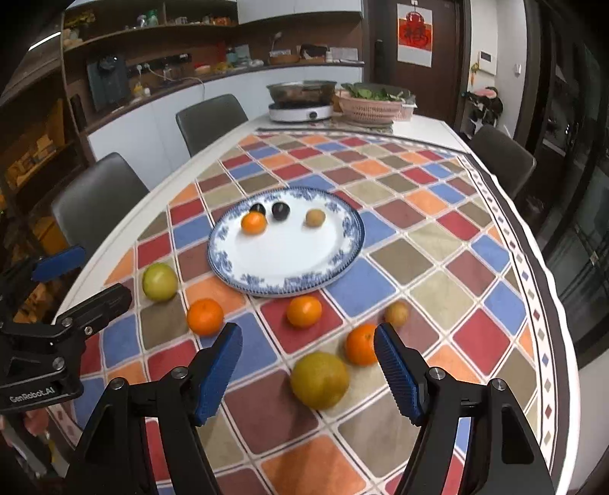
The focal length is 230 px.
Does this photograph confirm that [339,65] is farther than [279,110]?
Yes

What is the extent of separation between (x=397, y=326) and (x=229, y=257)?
0.218 m

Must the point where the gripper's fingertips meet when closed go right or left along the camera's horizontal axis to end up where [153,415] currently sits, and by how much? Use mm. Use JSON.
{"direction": "left", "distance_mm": 58}

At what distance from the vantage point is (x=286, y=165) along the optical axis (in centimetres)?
48.5

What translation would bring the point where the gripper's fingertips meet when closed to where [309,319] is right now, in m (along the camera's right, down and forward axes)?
(0.000, 0.018, 0.091)

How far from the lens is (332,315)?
0.790 feet

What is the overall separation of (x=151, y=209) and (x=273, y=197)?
0.282 meters

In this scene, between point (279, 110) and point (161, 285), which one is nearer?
point (161, 285)

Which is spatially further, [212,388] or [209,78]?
[209,78]

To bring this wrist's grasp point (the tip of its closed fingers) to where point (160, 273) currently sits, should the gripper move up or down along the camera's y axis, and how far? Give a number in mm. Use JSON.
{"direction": "up", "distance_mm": 24}

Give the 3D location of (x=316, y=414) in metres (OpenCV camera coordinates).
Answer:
(0.007, 0.133, 0.175)

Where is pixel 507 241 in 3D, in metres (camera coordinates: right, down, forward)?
(0.356, -0.038, 0.305)

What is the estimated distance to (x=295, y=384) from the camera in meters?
0.167

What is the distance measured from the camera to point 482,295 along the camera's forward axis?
9.49 inches

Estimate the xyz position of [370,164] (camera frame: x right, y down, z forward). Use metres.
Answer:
(0.137, -0.217, 0.475)

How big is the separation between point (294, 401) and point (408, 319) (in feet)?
0.474

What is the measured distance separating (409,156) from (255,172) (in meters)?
0.381

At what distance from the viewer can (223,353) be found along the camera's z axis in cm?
9.2

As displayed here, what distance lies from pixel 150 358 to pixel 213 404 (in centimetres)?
20.6

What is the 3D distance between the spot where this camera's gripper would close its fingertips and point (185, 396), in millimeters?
79

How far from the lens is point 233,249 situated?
0.307 m

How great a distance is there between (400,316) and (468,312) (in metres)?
0.104

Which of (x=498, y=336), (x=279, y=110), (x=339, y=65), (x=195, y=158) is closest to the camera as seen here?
(x=498, y=336)

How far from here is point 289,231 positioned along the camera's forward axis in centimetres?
32.8

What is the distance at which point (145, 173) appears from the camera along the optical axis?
86.1 centimetres

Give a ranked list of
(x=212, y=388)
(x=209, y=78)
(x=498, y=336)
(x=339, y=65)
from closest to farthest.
1. (x=212, y=388)
2. (x=498, y=336)
3. (x=209, y=78)
4. (x=339, y=65)

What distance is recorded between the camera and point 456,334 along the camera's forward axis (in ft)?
0.697
